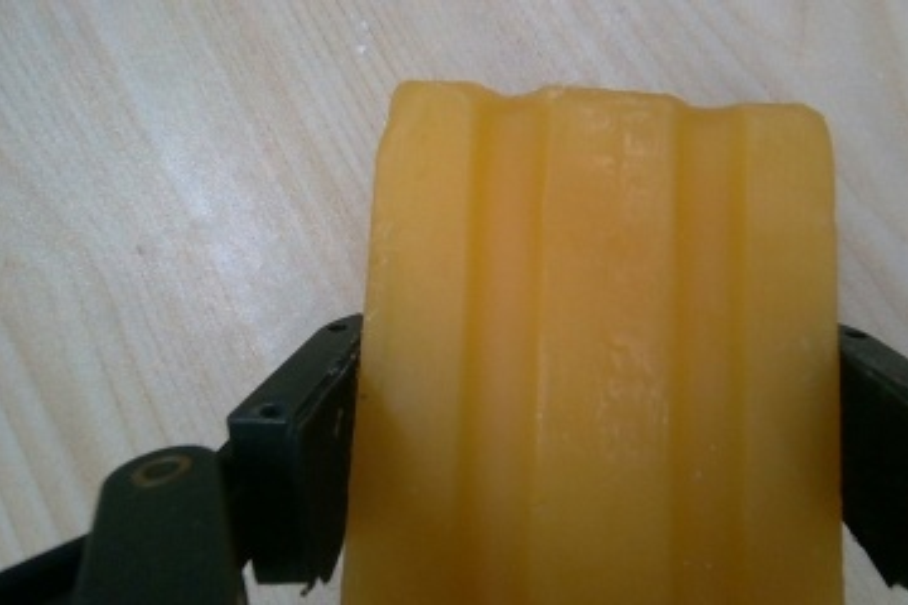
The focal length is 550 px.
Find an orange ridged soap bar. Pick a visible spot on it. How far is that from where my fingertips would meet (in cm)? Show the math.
Where the fingertips would meet: pixel (574, 334), depth ≈ 11.2 cm
Orange ridged soap bar: pixel (604, 253), depth ≈ 6.9 cm
Ahead = object depth − fingertip depth = 6.9 − 11.2 = -4.3 cm
Right of the fingertips ≈ 0.0 cm
Down from the fingertips ≈ -1.3 cm
Total distance = √(ahead² + right² + down²) = √((-4.3)² + 0.0² + (-1.3)²) = 4.5 cm
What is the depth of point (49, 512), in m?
0.102
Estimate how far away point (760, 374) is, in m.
0.071
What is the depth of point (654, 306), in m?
0.069
